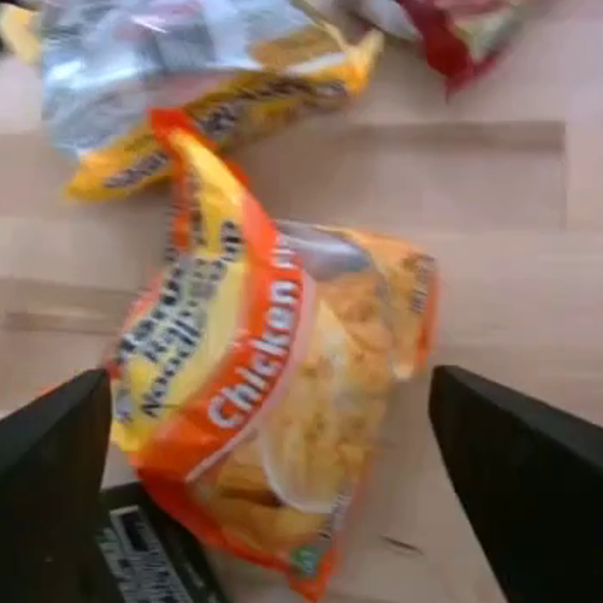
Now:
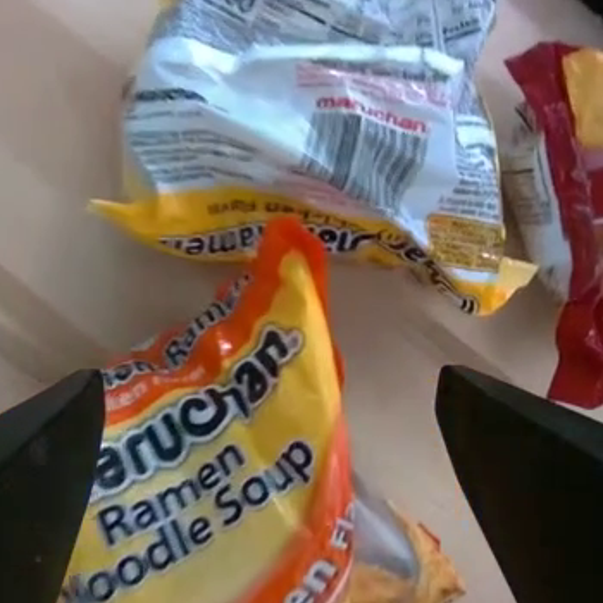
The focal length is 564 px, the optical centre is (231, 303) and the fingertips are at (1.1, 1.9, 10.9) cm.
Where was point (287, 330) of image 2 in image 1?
[191, 173]
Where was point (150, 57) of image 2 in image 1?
[42, 94]
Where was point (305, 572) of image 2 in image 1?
[270, 294]
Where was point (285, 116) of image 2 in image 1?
[117, 62]
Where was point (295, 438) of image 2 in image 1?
[224, 225]
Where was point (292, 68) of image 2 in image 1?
[110, 36]
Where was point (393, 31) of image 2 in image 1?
out of view
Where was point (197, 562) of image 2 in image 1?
[206, 336]
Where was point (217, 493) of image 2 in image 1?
[201, 291]
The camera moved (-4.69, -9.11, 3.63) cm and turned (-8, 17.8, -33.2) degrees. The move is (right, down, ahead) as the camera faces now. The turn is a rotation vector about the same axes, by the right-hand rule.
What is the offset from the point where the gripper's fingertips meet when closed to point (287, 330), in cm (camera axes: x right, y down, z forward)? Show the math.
Match in image 1: (191, 173)
Lens distortion: small
Without the rotation = (191, 173) rotated by (8, -17.8, 33.2) degrees = (122, 28)
Disparity in y = 28 - 330 = -302 px
Pixels from centre = 28 - 303 = -275 px
Depth = (focal length * move down - pixels from centre * move ahead) / disparity = (564 * (-9.11) - (-275) * 3.63) / (-302) = (-5138.04 - (-998.25)) / (-302) = -4139.79 / (-302) = 13.7 cm
Right of the camera = (x - centre x) * depth / focal length = (287 - 231) * 13.7 / 564 = 1.4 cm
Down from the camera = (y - centre y) * depth / focal length = (330 - 303) * 13.7 / 564 = 0.7 cm
From the fingertips = (right, down, depth) - fingertips = (1.4, 0.7, 13.7) - (1.1, 1.9, 10.9) = (0.3, -1.2, 2.8) cm
Between the fingers? no
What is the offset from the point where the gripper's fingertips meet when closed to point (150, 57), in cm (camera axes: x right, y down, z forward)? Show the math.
Match in image 1: (42, 94)
Lens distortion: small
Without the rotation = (42, 94) rotated by (8, -17.8, 33.2) degrees = (19, -176)
Disparity in y = -176 - 57 = -233 px
Pixels from centre = -176 - 303 = -479 px
Depth = (focal length * move down - pixels from centre * move ahead) / disparity = (564 * (-9.11) - (-479) * 3.63) / (-233) = (-5138.04 - (-1738.77)) / (-233) = -3399.27 / (-233) = 14.6 cm
Right of the camera = (x - centre x) * depth / focal length = (150 - 231) * 14.6 / 564 = -2.1 cm
Down from the camera = (y - centre y) * depth / focal length = (57 - 303) * 14.6 / 564 = -6.4 cm
From the fingertips = (right, down, depth) - fingertips = (-2.1, -6.4, 14.6) - (1.1, 1.9, 10.9) = (-3.2, -8.3, 3.7) cm
Between the fingers? no
